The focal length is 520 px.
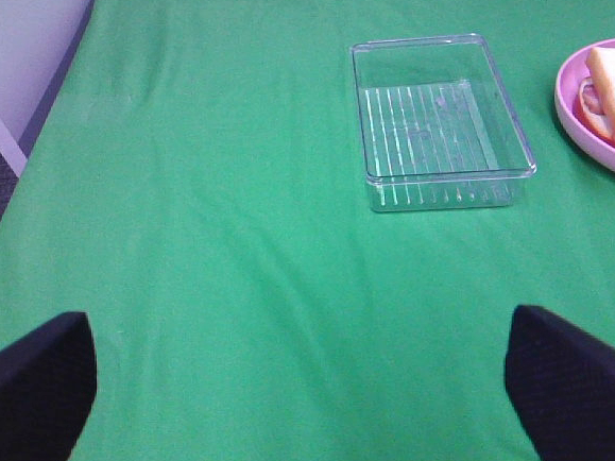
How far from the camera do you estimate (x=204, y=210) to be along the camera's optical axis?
0.469 metres

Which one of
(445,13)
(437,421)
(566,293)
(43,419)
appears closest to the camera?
(43,419)

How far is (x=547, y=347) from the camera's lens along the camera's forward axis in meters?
0.106

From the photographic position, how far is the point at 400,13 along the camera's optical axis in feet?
2.127

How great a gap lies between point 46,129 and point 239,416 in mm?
378

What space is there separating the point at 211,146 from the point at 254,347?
0.224 m

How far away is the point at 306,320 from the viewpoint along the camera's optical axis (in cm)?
39.9

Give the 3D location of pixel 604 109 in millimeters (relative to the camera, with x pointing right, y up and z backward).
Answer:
(267, 109, -476)

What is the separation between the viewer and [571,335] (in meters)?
0.103

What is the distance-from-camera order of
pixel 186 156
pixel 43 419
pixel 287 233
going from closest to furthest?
pixel 43 419 < pixel 287 233 < pixel 186 156

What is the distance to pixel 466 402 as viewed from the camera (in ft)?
1.171

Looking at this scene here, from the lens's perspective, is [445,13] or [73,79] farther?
[445,13]

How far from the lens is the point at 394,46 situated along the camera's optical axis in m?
0.537

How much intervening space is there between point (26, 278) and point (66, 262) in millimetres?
33

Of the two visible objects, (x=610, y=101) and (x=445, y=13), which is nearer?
(x=610, y=101)

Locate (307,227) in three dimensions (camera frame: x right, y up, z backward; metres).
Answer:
(0.000, 0.002, -0.451)

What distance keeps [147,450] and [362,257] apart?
209mm

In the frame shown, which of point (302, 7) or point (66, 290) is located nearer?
point (66, 290)

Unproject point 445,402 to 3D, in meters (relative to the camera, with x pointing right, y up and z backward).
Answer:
(0.092, -0.114, -0.358)

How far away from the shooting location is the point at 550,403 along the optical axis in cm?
10.6

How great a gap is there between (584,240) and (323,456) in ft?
0.875

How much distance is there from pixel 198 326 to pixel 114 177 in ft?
0.621

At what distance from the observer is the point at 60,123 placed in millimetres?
553
